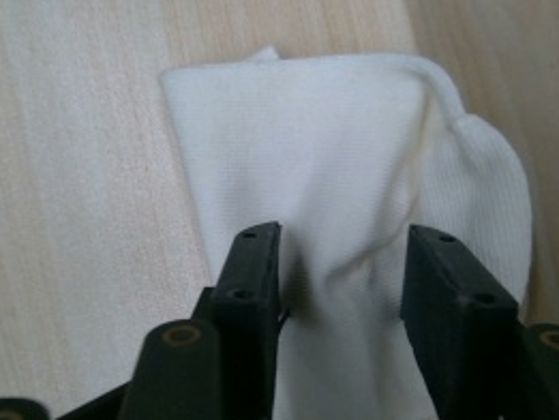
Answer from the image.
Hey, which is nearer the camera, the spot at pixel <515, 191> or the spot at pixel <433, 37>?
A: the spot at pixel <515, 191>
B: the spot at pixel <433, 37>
A
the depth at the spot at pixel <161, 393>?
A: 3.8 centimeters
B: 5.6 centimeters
B
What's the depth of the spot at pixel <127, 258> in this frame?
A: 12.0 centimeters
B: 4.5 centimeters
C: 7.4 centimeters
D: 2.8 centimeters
A
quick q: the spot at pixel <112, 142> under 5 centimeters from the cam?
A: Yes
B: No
B
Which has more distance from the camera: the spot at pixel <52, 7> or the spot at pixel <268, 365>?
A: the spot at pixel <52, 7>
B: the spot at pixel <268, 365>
A
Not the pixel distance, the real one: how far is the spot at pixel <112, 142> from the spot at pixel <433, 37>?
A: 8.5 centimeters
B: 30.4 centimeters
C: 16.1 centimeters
A
